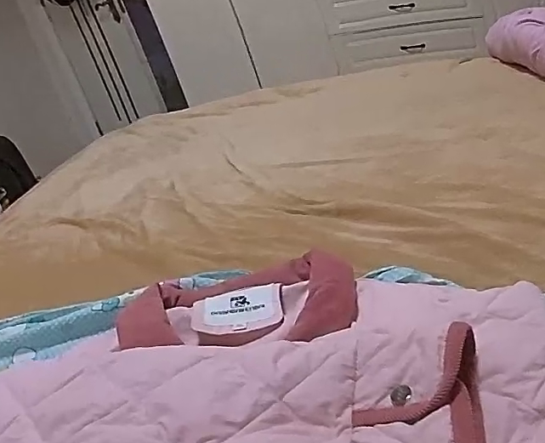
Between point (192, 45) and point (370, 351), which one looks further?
point (192, 45)

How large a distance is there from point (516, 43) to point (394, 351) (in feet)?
4.226

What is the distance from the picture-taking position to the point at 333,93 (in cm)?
141.6

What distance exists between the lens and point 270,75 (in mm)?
2584

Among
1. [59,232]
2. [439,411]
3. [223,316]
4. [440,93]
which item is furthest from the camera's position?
[440,93]

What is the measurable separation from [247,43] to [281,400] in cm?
242.4

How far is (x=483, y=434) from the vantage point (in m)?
0.282

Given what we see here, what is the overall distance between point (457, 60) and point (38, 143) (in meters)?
2.434

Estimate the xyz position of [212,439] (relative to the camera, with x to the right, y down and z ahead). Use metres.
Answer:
(-0.036, 0.137, 0.309)

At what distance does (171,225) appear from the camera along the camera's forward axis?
2.667ft

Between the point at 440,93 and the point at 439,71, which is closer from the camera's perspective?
the point at 440,93

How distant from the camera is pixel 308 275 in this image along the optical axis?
0.531m

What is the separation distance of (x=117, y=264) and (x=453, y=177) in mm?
516

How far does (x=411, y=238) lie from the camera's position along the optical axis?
23.80 inches

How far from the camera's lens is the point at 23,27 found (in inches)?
118.59

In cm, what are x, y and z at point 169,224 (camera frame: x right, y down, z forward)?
(-16.1, 0.4, 81.6)

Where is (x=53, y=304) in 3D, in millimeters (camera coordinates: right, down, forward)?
(-301, 109, 671)

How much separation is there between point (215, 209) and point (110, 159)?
66.8cm

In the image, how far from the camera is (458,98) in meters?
1.159

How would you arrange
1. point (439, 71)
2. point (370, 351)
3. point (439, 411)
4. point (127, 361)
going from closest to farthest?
1. point (439, 411)
2. point (370, 351)
3. point (127, 361)
4. point (439, 71)

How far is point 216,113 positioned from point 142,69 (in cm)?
154.4

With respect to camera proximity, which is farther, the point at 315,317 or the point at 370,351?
the point at 315,317

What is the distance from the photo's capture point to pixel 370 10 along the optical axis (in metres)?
2.377
